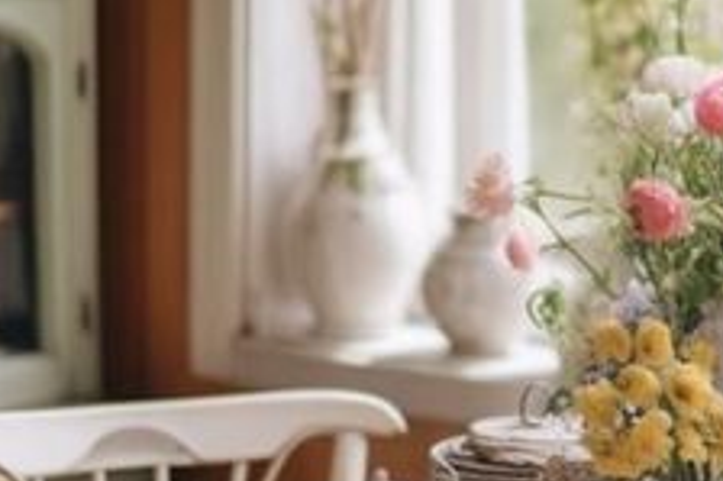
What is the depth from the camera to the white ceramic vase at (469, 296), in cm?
352.5
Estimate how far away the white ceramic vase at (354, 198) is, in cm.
362.3
